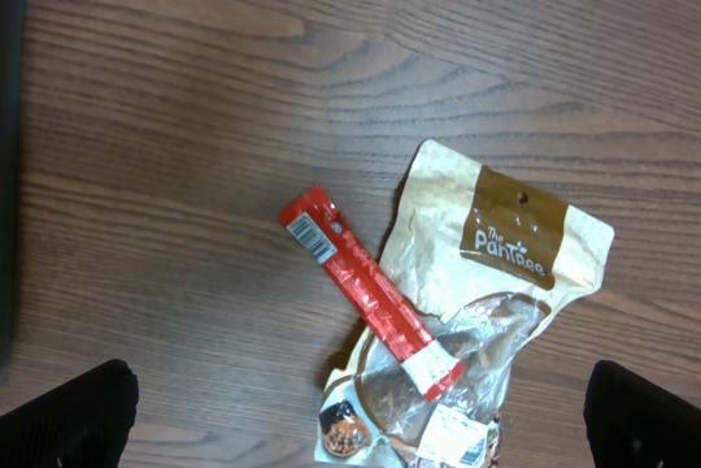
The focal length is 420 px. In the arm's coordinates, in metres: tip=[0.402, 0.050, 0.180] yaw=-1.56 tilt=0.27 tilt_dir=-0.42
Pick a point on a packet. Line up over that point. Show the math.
Packet: at (496, 252)
Where the gripper would land: (321, 230)
Gap right in the picture ≈ 0.107 m
Gap up in the picture ≈ -0.011 m
Picture right, in the arm's axes = (cos(yaw), sin(yaw)) = (cos(-1.56), sin(-1.56)) = (0.011, -1.000)
Picture up, in the arm's axes = (-sin(yaw), cos(yaw)) = (1.000, 0.011)
Move = gap right × picture right + gap up × picture up = 0.107 × (0.011, -1.000) + (-0.011) × (1.000, 0.011) = (-0.010, -0.107) m
Goal = tip + move = (0.402, 0.050) + (-0.010, -0.107) = (0.392, -0.057) m
Length of the move = √((-0.010)² + (-0.107)²) = 0.107 m
Already lined up (within 0.02 m)? 0.107 ≥ 0.02, so no
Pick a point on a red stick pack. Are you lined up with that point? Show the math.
Red stick pack: at (310, 219)
Where the gripper would land: (321, 230)
Gap right in the picture ≈ -0.007 m
Gap up in the picture ≈ 0.007 m
Picture right, in the arm's axes = (cos(yaw), sin(yaw)) = (cos(-1.56), sin(-1.56)) = (0.011, -1.000)
Picture up, in the arm's axes = (-sin(yaw), cos(yaw)) = (1.000, 0.011)
Move = gap right × picture right + gap up × picture up = -0.007 × (0.011, -1.000) + 0.007 × (1.000, 0.011) = (0.007, 0.007) m
Goal = tip + move = (0.402, 0.050) + (0.007, 0.007) = (0.409, 0.057) m
Length of the move = √(0.007² + 0.007²) = 0.010 m
Lined up (within 0.02 m)? 0.010 < 0.02, so yes
